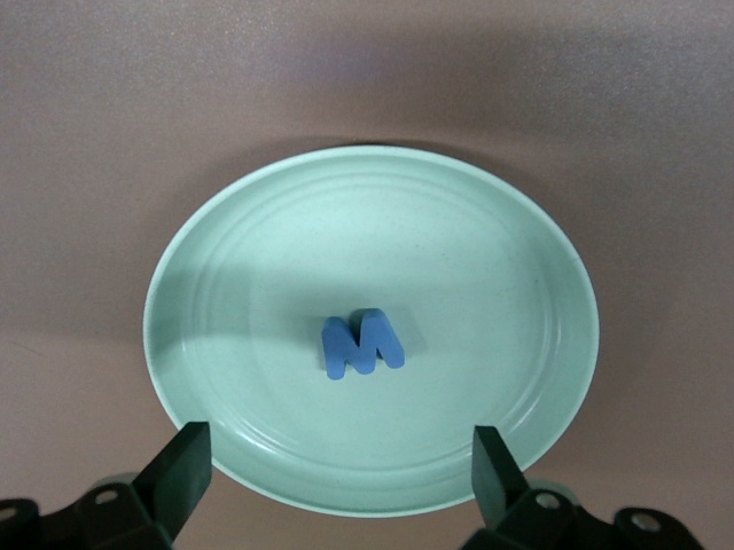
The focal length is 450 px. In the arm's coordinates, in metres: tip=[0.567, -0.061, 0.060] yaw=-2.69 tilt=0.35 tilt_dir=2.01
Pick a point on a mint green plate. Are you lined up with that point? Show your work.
Mint green plate: at (482, 242)
Where the gripper would land: (348, 361)
Offset right in the picture ≈ 0.061 m
Offset up in the picture ≈ 0.057 m
Picture right, in the arm's axes = (cos(yaw), sin(yaw)) = (cos(-2.69), sin(-2.69)) = (-0.900, -0.436)
Picture up, in the arm's axes = (-sin(yaw), cos(yaw)) = (0.436, -0.900)
Move = offset right × picture right + offset up × picture up = 0.061 × (-0.900, -0.436) + 0.057 × (0.436, -0.900) = (-0.030, -0.078) m
New position = tip + move = (0.567, -0.061) + (-0.030, -0.078) = (0.537, -0.139) m
Length of the move = √((-0.030)² + (-0.078)²) = 0.084 m
Lined up (within 0.02 m)? 0.084 ≥ 0.02, so no
